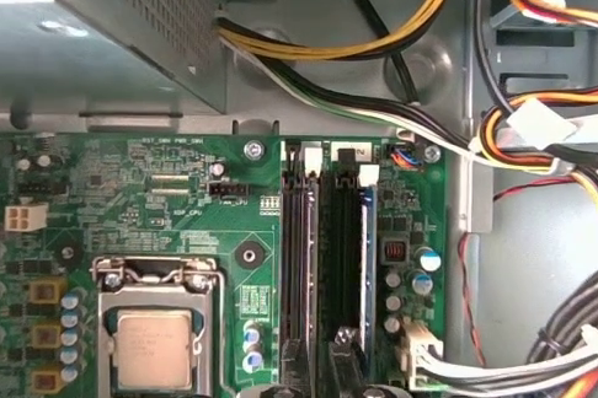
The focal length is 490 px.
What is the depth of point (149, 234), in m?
0.200
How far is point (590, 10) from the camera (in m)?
0.164
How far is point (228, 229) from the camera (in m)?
0.200
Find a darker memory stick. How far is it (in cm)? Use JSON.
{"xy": [311, 241], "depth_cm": 17.5}
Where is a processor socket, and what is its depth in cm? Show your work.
Pixel: (156, 342)
Opposite edges: (153, 310), (153, 390)
Size in pixels = 390 − 310 = 80 px
Real size ≈ 3.3 cm
Depth = focal length × real size ÷ size in pixels = 490 × 3.3 ÷ 80 = 20.2 cm
